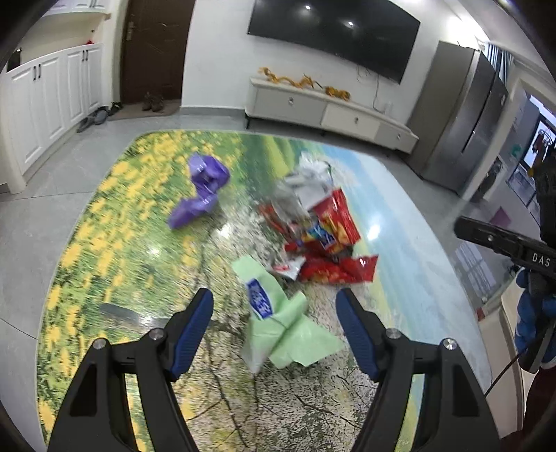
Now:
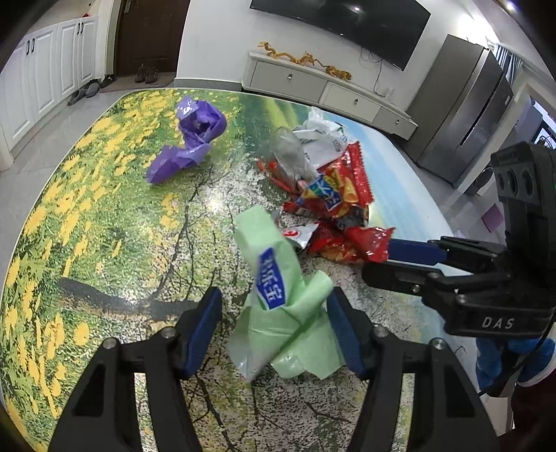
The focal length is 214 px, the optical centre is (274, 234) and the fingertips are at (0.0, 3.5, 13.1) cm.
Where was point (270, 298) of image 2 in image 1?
[262, 312]
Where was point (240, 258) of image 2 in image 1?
[244, 287]
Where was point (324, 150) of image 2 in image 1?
[313, 192]
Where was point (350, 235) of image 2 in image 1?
[343, 265]
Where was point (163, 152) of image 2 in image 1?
[181, 203]
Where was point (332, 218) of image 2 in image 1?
[329, 254]
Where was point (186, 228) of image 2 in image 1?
[202, 265]
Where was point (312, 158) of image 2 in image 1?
[303, 200]
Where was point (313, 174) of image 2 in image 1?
[305, 216]
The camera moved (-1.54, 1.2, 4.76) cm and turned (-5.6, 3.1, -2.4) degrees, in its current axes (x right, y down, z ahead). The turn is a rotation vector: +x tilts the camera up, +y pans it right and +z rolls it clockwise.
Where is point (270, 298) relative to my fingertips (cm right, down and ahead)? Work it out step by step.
Match in image 1: (262, 312)
Lens distortion: too large to triangulate
Estimated depth ≈ 9.3 cm
Right of the camera = (x - centre x) × depth / focal length = (270 - 274) × 9.3 / 214 = -0.2 cm
Down from the camera = (y - centre y) × depth / focal length = (298 - 234) × 9.3 / 214 = 2.8 cm
Offset = (right, down, depth) - fingertips = (-0.2, 2.8, 9.3) - (0.0, 3.5, 13.1) = (-0.2, -0.7, -3.8) cm
Between the fingers? maybe
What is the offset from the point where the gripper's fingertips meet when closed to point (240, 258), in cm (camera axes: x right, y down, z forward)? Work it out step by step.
Match in image 1: (244, 287)
Lens distortion: small
Corrected for the turn = (244, 287) rotated by (5.6, -3.1, 2.4) degrees = (231, 264)
Shift in x = 231 - 240 = -9 px, too small to triangulate
Estimated depth ≈ 15.1 cm
Right of the camera = (x - centre x) × depth / focal length = (240 - 274) × 15.1 / 214 = -2.4 cm
Down from the camera = (y - centre y) × depth / focal length = (258 - 234) × 15.1 / 214 = 1.7 cm
Offset = (right, down, depth) - fingertips = (-2.4, 1.7, 15.1) - (0.0, 3.5, 13.1) = (-2.4, -1.8, 2.0) cm
Between the fingers? no
